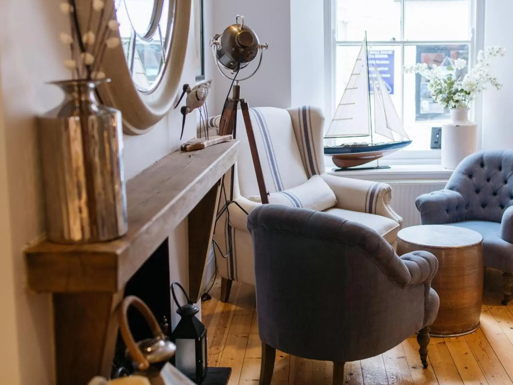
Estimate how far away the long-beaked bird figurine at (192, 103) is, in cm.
237.9
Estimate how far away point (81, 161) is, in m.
1.219
